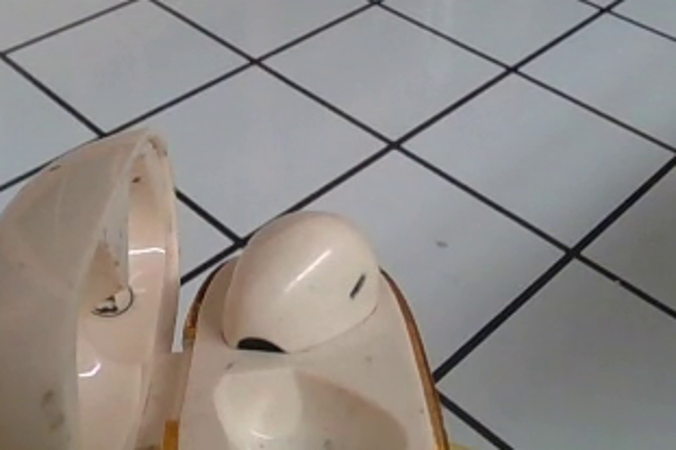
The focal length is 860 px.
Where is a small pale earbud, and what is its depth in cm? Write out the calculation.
Position in the image: (307, 283)
Edge pixels: (231, 282), (379, 282)
Apparent span = 379 - 231 = 148 px
Actual span ~ 1.5 cm
Distance = focal length * actual span / apparent span = 860 * 1.5 / 148 = 8.7 cm
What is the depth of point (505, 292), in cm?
34.8
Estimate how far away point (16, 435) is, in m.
0.06
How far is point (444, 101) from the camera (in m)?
0.45
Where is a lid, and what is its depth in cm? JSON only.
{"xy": [51, 359], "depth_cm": 6.5}
